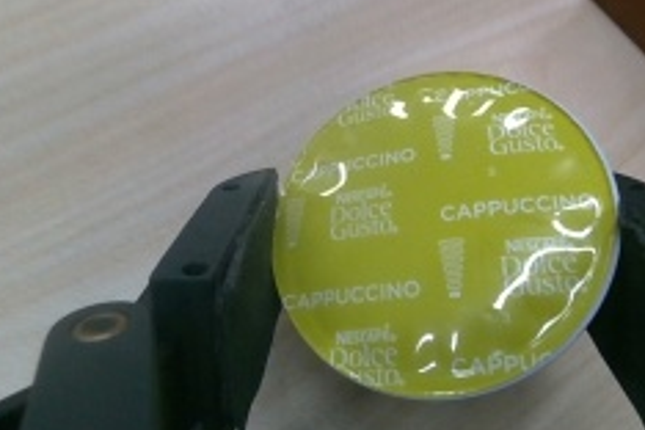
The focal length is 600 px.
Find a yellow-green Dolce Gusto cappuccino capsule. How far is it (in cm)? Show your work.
Position in the image: (445, 252)
Edge pixels: (277, 235), (616, 235)
Size in the image = 616 - 277 = 339 px
True size ≈ 4.8 cm
Depth = focal length * true size / size in the image = 600 * 4.8 / 339 = 8.5 cm
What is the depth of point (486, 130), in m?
0.09
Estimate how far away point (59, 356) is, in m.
0.06
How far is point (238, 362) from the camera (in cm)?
7.3
